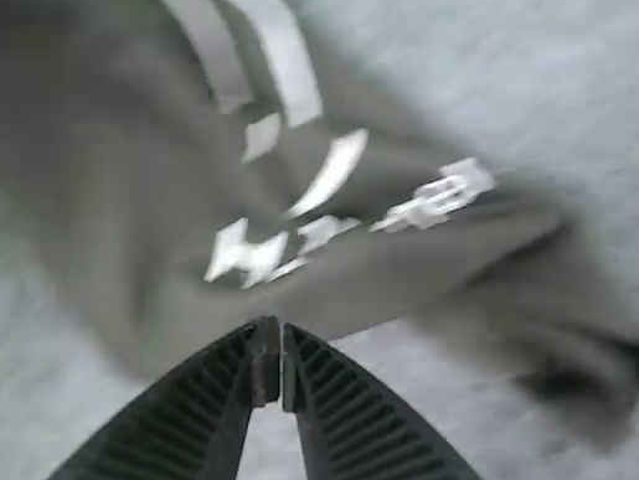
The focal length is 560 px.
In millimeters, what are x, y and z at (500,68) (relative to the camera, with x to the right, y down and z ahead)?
(61, -58, 189)

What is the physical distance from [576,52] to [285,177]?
10.6 centimetres

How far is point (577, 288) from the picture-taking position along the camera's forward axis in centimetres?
21.9

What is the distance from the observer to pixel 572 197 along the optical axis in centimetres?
20.5

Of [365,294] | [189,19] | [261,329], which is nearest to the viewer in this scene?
[261,329]

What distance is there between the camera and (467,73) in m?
0.19

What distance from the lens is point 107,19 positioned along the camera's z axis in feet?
0.59

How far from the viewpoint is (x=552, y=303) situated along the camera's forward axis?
22.1cm

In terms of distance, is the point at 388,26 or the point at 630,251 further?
the point at 630,251

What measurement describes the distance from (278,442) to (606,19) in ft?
0.67

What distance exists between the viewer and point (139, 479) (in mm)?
82

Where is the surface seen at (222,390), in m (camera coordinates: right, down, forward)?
(-0.018, 0.028, 0.105)

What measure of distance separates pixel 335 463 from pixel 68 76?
0.16 metres

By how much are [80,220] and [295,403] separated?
126 mm

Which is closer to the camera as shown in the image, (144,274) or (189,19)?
(189,19)

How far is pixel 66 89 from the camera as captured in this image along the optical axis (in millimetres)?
187

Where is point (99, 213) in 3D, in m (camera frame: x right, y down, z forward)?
(-0.079, -0.009, 0.203)

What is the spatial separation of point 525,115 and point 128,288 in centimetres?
15.8

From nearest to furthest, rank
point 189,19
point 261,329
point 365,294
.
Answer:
point 261,329
point 189,19
point 365,294

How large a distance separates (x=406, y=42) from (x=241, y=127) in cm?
6.2

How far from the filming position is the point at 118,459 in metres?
0.09

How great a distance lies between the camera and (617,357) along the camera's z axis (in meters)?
0.23

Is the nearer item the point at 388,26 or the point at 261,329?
the point at 261,329
